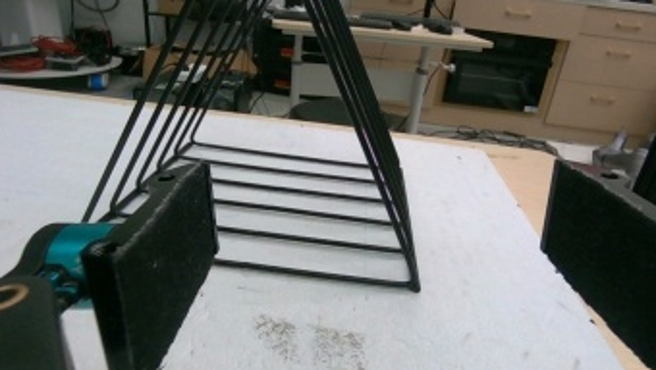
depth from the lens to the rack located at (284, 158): 375 mm
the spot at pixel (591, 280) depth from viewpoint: 92 mm
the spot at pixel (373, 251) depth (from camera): 259 mm
